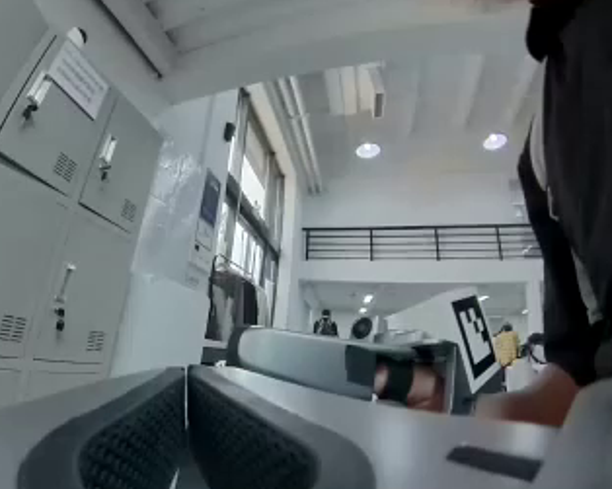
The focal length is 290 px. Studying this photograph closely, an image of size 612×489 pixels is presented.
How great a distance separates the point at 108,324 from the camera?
76.6cm

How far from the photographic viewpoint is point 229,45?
1.654m

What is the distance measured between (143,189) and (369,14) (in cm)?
160.1

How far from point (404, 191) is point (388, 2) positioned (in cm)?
599.4

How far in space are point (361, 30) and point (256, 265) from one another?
3.755 metres

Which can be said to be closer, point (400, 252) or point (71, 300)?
point (71, 300)

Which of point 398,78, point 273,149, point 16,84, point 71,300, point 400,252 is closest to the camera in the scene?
point 16,84

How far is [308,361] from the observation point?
16.1cm

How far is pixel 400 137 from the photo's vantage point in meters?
6.109

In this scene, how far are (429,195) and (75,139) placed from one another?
291.47 inches

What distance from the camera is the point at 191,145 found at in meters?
2.154

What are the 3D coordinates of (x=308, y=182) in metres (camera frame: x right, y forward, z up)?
(0.106, 7.281, 1.501)

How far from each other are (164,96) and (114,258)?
4.952 ft

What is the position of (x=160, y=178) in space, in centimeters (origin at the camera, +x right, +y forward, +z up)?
(-58.9, 110.3, 28.4)

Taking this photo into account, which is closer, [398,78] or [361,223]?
[398,78]

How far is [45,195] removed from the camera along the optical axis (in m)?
0.527

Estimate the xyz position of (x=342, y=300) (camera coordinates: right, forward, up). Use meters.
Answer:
(0.910, 7.573, -1.380)

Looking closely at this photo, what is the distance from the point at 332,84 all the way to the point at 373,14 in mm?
3701

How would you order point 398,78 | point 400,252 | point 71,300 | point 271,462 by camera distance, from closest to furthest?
1. point 271,462
2. point 71,300
3. point 398,78
4. point 400,252

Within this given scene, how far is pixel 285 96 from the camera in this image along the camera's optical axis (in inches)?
191.71

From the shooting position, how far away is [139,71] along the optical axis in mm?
1476

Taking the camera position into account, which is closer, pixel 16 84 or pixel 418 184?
pixel 16 84

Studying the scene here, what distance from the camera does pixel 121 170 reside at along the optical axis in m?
0.820
